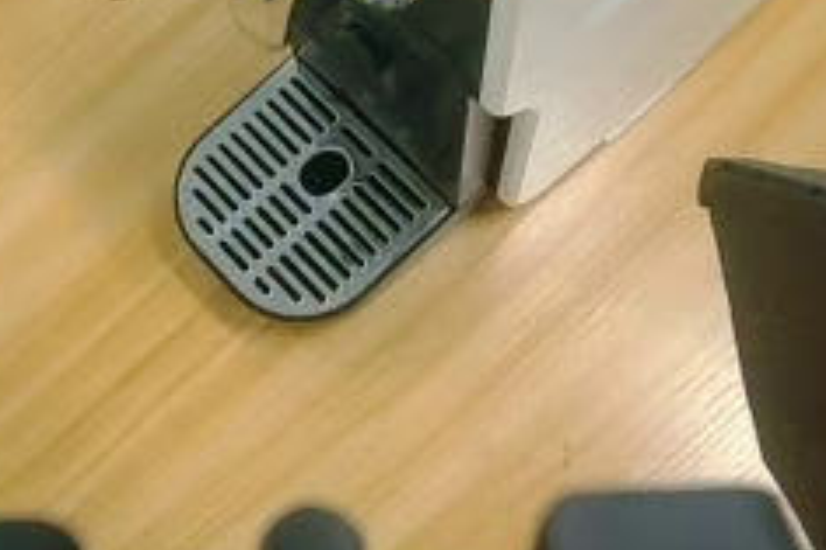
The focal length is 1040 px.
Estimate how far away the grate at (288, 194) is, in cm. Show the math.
Actual size ≈ 8.1 cm
Endpoints: (219, 125), (377, 283)
Size in pixels = sqrt((377 - 219)^2 + (283 - 125)^2) = 223 px
Distance = focal length * actual size / size in pixels = 1040 * 8.1 / 223 = 37.8 cm
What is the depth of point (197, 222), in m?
0.368
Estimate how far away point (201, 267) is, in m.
0.388
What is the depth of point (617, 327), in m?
0.367
